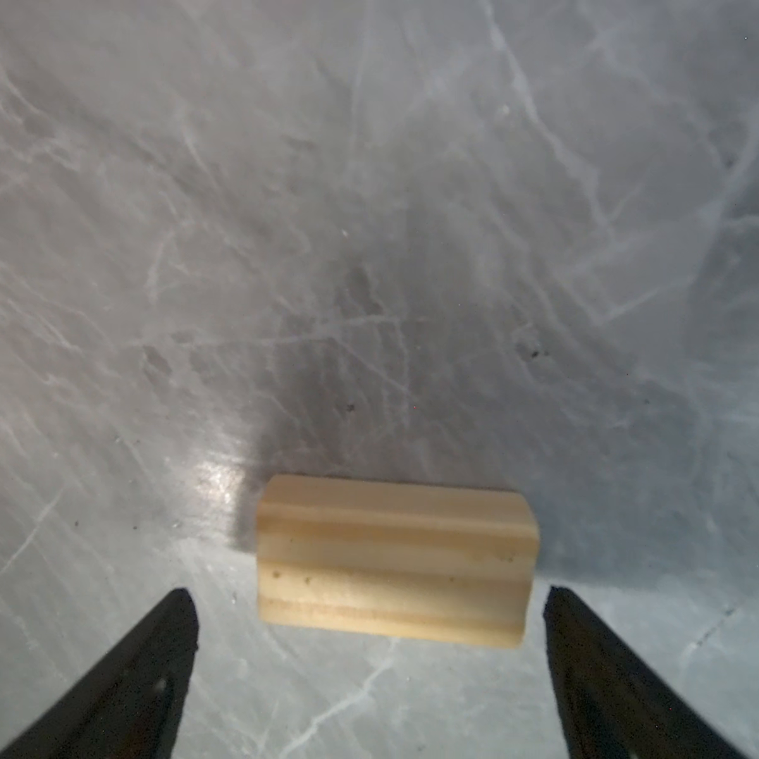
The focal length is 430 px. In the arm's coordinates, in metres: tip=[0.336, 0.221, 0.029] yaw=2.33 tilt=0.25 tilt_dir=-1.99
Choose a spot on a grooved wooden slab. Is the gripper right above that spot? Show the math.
Grooved wooden slab: at (394, 558)
Going straight down, the gripper lands at: (365, 608)
Gap right in the picture ≈ 0.007 m
Gap up in the picture ≈ 0.013 m
Picture right, in the arm's axes = (cos(yaw), sin(yaw)) = (cos(2.33), sin(2.33)) = (-0.688, 0.725)
Picture up, in the arm's axes = (-sin(yaw), cos(yaw)) = (-0.725, -0.688)
Move = gap right × picture right + gap up × picture up = 0.007 × (-0.688, 0.725) + 0.013 × (-0.725, -0.688) = (-0.014, -0.004) m
Target = tip + move = (0.336, 0.221) + (-0.014, -0.004) = (0.322, 0.217) m
Length of the move = √((-0.014)² + (-0.004)²) = 0.015 m
Lined up (within 0.02 m)? 0.015 < 0.02, so yes
